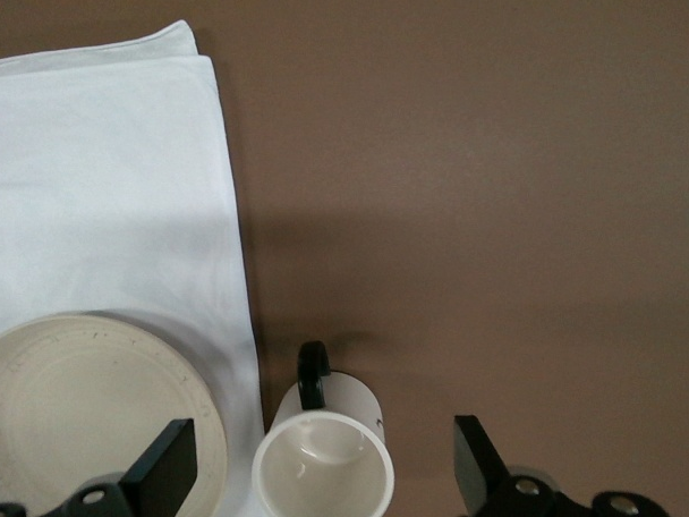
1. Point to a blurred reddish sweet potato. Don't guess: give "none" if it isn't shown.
none
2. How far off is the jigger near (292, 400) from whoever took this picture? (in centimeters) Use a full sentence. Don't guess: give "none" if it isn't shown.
none
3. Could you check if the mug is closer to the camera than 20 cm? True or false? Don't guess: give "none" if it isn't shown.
False.
